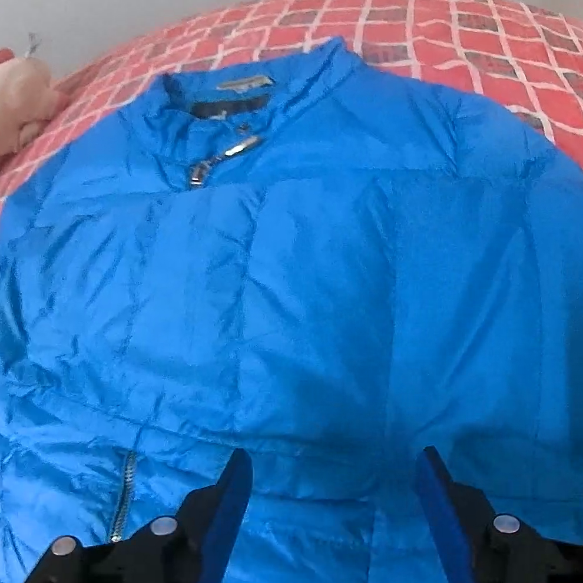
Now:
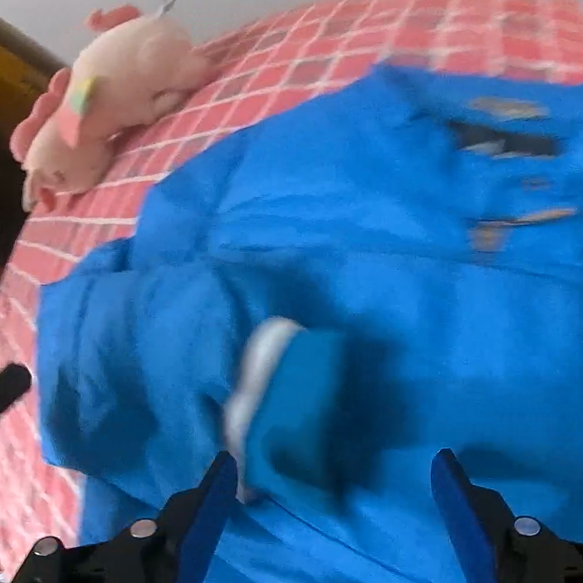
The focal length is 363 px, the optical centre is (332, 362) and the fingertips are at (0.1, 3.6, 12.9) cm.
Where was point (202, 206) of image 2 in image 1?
[35, 204]
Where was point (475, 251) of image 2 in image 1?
[190, 187]
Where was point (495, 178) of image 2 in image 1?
[211, 132]
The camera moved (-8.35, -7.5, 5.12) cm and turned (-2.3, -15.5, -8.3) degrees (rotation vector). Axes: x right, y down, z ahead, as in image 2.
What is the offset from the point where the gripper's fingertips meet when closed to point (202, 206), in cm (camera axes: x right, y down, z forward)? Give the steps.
Same point in image 1: (35, 204)
Lens distortion: too large to triangulate
Estimated depth ~ 21.0 cm
Right of the camera ~ -8.5 cm
Down from the camera ~ -10.2 cm
From the fingertips = (right, down, depth) - fingertips = (-8.5, -10.2, 21.0) - (0.1, 3.6, 12.9) = (-8.6, -13.8, 8.1) cm
If I closed now, would that point be between the fingertips? no
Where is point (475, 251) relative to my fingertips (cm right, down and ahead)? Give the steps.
Same point in image 1: (190, 187)
Lens distortion: too large to triangulate
Estimated depth ~ 15.2 cm
Right of the camera ~ 6.6 cm
Down from the camera ~ -5.1 cm
From the fingertips = (right, down, depth) - fingertips = (6.6, -5.1, 15.2) - (0.1, 3.6, 12.9) = (6.5, -8.7, 2.3) cm
If I closed now, would that point be between the fingertips? no
